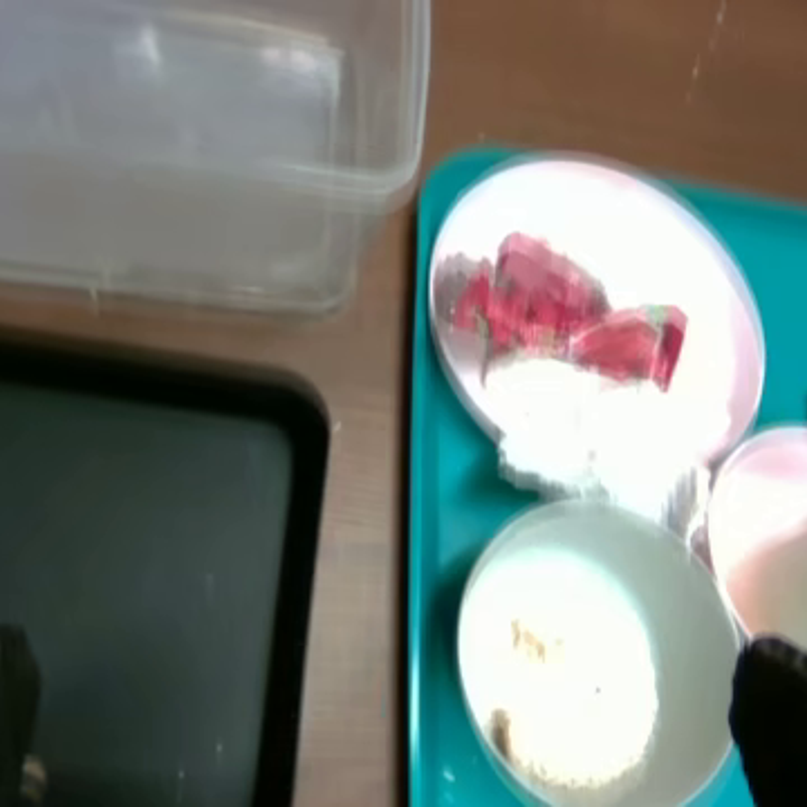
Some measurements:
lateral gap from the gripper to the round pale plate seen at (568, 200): right: 4.0 inches
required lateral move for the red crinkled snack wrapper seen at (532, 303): right
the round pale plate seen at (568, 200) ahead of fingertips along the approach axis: 13.6 inches
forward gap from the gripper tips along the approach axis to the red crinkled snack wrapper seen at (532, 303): 10.2 inches
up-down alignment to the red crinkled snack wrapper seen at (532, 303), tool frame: down: 1.4 inches
